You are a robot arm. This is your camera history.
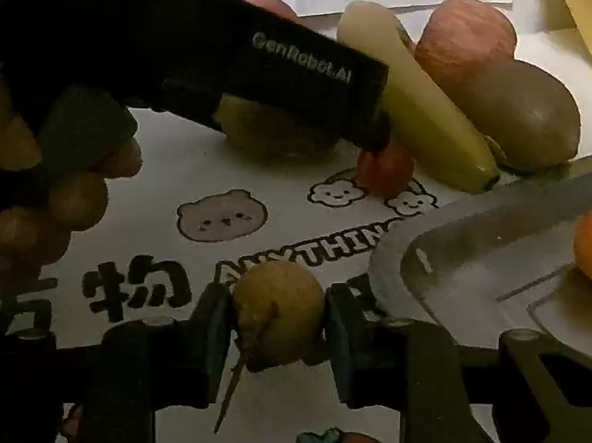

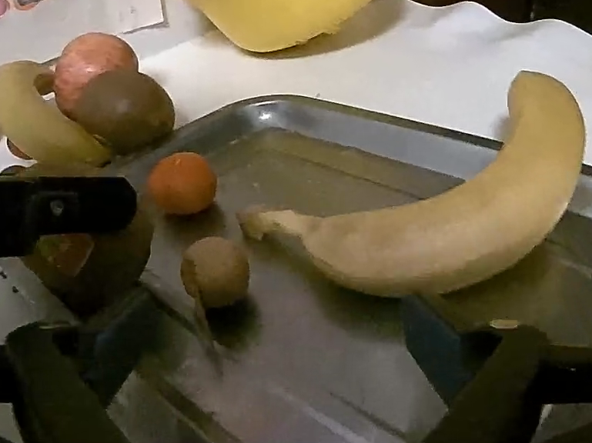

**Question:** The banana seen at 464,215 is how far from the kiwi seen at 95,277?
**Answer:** 0.136 meters.

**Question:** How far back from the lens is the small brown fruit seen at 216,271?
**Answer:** 0.206 meters.

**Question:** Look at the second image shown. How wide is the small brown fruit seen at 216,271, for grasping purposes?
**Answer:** 0.027 meters.

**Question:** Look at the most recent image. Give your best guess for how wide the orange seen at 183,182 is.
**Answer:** 0.036 meters.

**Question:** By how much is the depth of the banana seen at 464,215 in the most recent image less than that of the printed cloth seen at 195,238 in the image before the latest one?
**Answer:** 0.036 meters.

